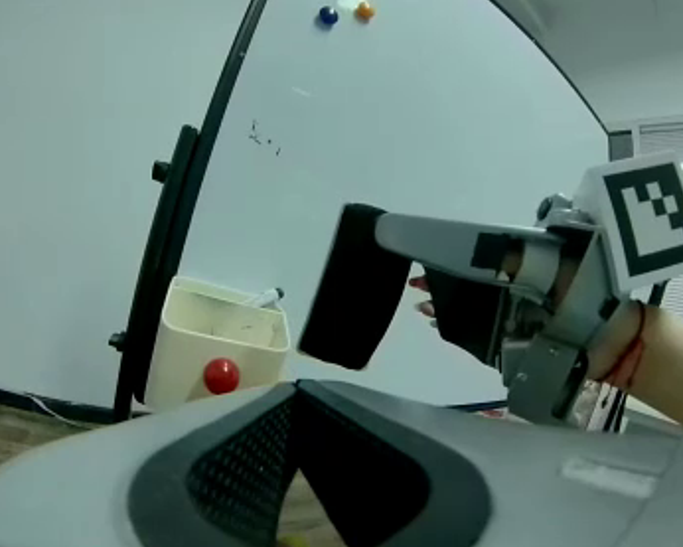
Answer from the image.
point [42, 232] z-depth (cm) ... 76.9
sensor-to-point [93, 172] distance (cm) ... 82.1
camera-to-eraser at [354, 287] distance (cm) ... 20.5
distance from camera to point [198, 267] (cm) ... 31.2
